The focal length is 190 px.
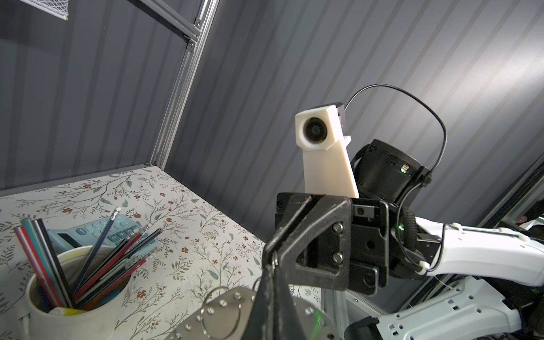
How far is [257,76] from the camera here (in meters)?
0.619

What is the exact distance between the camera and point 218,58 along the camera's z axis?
64.1 centimetres

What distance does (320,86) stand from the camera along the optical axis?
0.578 m

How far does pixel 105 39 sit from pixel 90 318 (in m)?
0.510

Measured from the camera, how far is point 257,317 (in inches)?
2.56

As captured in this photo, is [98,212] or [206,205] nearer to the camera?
[98,212]

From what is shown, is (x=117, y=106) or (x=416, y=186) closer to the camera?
(x=416, y=186)

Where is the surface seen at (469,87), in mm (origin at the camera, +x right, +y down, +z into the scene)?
(512, -200, 494)

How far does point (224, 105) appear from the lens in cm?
66.4

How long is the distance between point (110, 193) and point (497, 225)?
1037 mm

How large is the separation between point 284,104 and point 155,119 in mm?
447

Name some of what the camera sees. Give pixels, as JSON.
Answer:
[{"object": "teal calculator", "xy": [112, 232]}]

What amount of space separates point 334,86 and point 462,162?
1.322 feet

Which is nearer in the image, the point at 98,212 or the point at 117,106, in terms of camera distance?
the point at 98,212

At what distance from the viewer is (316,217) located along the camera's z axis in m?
0.136

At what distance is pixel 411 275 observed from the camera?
8.79 inches

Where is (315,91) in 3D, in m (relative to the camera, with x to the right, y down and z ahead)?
(0.132, -0.225, 0.583)

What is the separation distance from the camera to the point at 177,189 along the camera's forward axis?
0.659 metres
